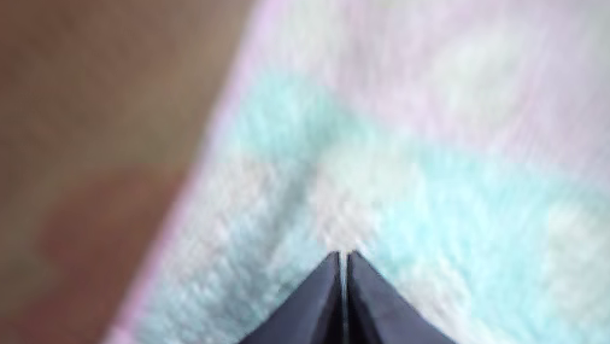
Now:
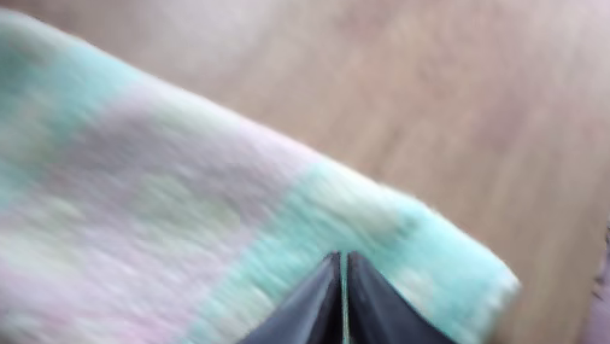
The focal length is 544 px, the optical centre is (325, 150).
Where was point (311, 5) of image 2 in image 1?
out of view
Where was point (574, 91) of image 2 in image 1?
out of view
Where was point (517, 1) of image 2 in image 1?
out of view
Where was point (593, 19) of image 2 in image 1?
out of view
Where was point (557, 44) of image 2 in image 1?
out of view
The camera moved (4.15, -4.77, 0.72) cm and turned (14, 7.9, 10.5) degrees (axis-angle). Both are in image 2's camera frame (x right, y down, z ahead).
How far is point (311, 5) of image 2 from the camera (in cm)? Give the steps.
Match in image 1: out of view, so can't triangulate
Depth by eye ≈ 28.7 cm
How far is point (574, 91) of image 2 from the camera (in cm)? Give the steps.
Match in image 1: out of view, so can't triangulate
Depth by eye ≈ 26.7 cm
